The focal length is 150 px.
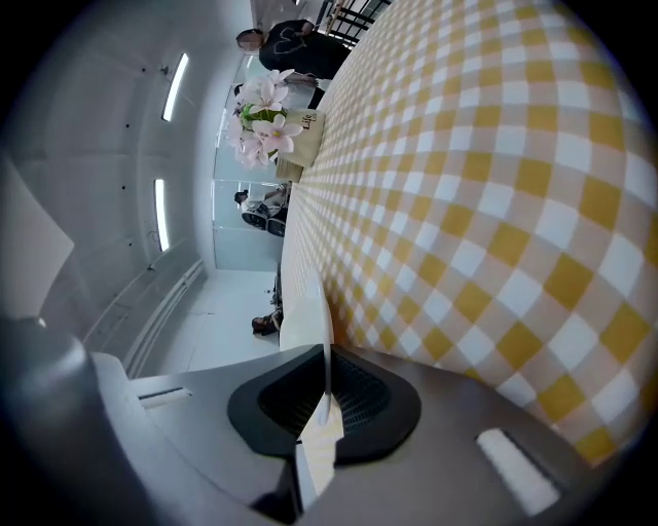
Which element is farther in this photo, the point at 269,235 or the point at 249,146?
the point at 269,235

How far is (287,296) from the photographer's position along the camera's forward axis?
0.583 metres

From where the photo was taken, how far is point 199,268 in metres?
3.176

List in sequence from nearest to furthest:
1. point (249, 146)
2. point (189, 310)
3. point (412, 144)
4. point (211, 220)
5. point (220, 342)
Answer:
point (412, 144)
point (249, 146)
point (220, 342)
point (189, 310)
point (211, 220)

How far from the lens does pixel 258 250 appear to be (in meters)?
3.639

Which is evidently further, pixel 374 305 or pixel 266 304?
pixel 266 304

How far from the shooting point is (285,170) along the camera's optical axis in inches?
17.47

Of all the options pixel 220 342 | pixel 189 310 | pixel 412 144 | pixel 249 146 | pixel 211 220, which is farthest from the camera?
pixel 211 220

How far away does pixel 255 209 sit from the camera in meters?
2.291

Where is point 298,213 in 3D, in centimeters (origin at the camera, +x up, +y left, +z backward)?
(16.0, 9.5, -44.9)

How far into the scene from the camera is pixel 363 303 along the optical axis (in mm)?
109

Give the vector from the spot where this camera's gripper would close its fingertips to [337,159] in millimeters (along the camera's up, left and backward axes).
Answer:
(186, -16, -65)

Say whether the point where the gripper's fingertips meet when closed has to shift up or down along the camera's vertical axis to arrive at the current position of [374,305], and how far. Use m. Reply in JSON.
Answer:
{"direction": "up", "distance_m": 0.028}

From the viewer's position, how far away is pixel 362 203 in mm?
116

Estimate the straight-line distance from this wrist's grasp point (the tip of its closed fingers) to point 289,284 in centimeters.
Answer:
46.7

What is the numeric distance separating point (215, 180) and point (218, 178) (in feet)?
0.279

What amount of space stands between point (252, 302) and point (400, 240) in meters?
3.502

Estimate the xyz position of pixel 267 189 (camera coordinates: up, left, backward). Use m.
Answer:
(1.679, 1.362, -3.057)

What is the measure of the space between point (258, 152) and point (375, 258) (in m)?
0.283

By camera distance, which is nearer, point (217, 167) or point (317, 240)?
point (317, 240)

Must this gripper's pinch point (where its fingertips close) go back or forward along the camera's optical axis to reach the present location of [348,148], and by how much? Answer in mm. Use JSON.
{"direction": "forward", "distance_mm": 37}

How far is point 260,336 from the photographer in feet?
8.016

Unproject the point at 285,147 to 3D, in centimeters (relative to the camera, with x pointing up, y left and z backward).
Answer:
(19.1, 7.2, -20.8)

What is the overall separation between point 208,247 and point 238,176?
72.76 inches

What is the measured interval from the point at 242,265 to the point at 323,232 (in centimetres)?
416.0

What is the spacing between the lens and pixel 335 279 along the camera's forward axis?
15.7 cm

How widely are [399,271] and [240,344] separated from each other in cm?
294.1
